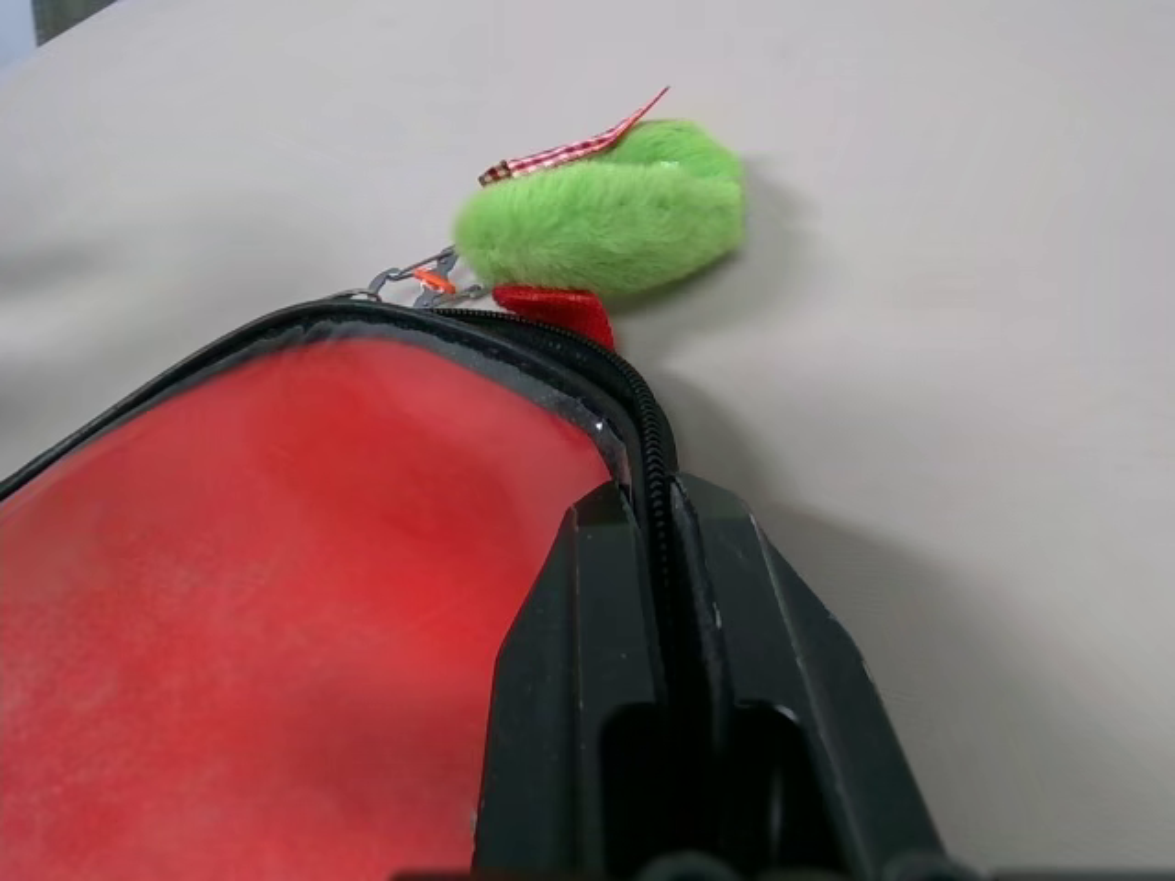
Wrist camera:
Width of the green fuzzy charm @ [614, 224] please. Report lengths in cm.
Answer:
about 2.9 cm
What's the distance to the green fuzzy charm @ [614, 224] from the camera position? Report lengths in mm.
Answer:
about 144 mm
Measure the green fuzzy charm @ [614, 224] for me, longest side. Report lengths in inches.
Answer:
about 2.5 in
